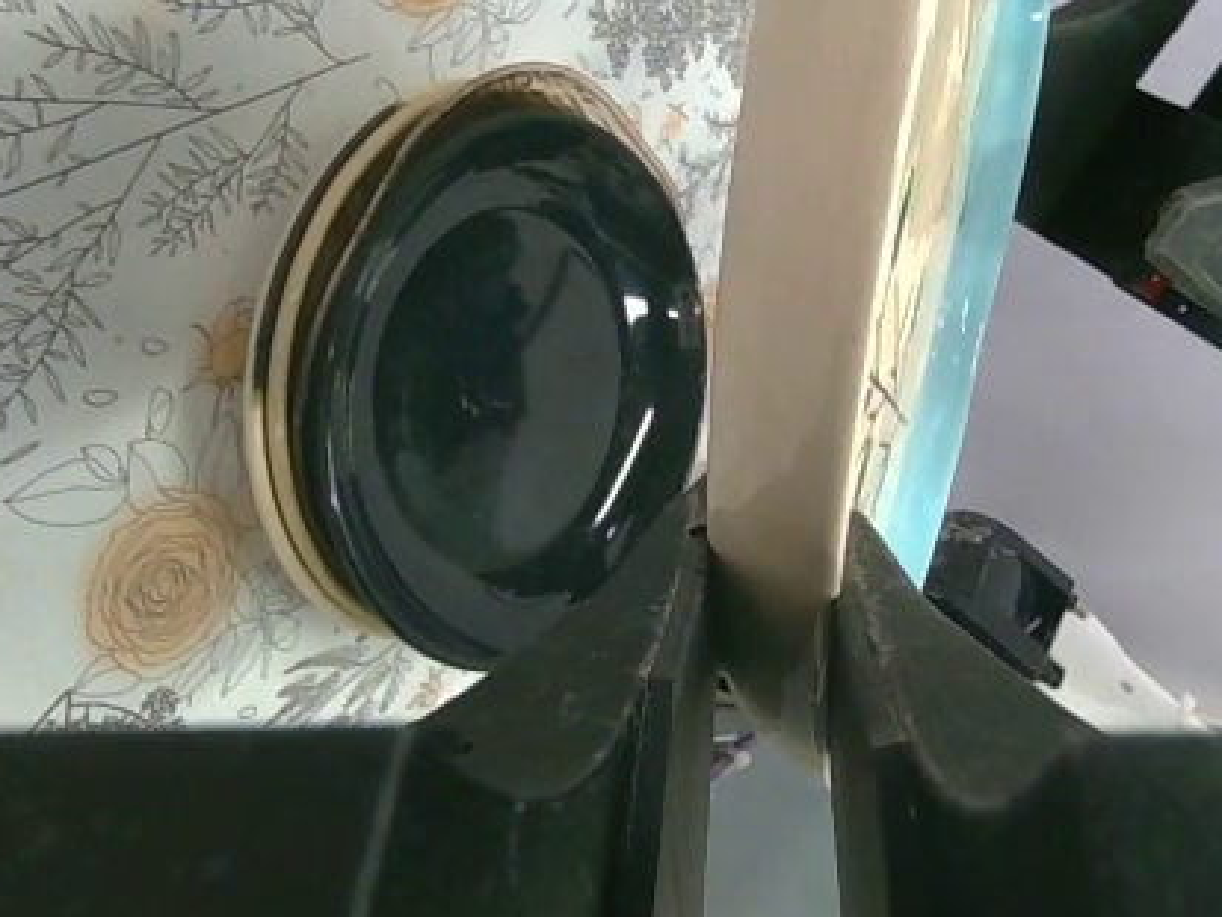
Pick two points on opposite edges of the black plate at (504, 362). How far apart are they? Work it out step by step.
Actual span ≈ 14.4 cm
Opposite edges: (382, 615), (633, 156)
Span in pixels = sqrt((633 - 382)^2 + (615 - 156)^2) = 523 px
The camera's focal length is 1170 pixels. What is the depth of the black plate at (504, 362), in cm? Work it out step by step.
Depth = focal length * actual span / span in pixels = 1170 * 14.4 / 523 = 32.2 cm
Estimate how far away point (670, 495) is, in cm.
37.4
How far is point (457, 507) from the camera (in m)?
0.306
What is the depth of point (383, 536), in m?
0.275
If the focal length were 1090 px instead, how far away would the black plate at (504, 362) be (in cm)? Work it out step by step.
Depth = focal length * actual span / span in pixels = 1090 * 14.4 / 523 = 30.0 cm
